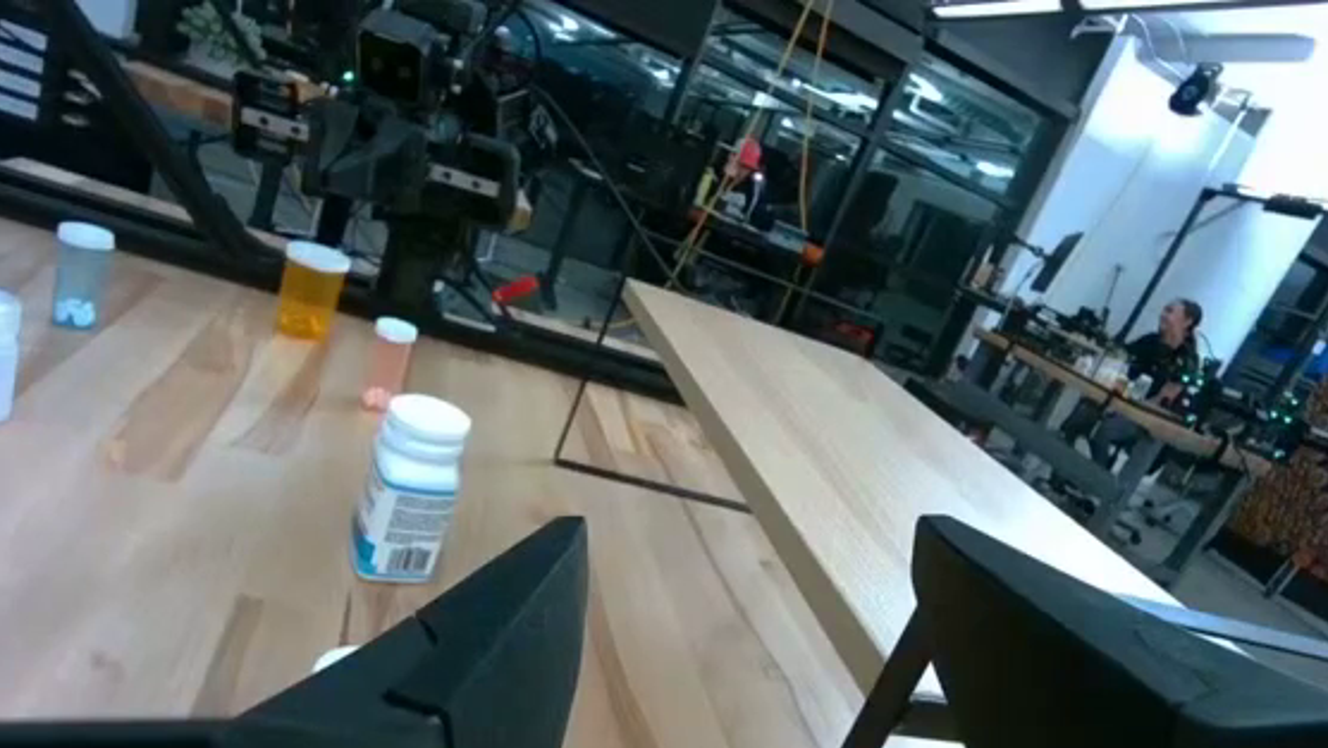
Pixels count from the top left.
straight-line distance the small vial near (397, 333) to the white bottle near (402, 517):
8 in
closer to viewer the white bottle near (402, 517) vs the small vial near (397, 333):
the white bottle
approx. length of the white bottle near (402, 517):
4 in
